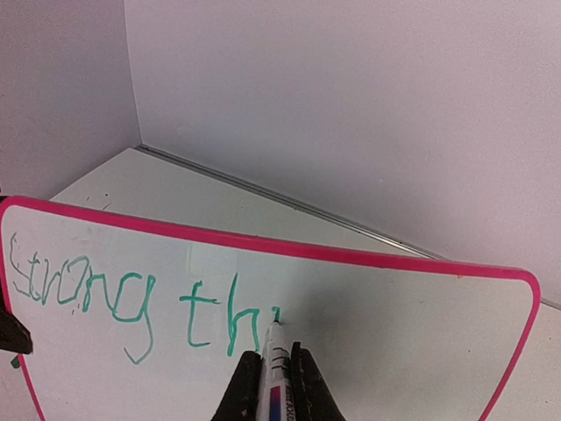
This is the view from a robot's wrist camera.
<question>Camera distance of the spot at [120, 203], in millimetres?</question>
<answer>554 mm.</answer>
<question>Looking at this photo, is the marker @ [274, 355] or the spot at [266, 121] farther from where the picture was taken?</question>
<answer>The spot at [266, 121].</answer>
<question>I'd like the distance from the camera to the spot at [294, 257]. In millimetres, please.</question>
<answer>131 mm.</answer>
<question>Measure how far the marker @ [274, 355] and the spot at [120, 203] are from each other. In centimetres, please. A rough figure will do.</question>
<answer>56 cm.</answer>
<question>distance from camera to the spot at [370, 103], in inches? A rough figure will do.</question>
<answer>17 in.</answer>
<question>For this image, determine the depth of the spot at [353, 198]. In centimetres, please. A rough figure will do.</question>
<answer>55 cm.</answer>
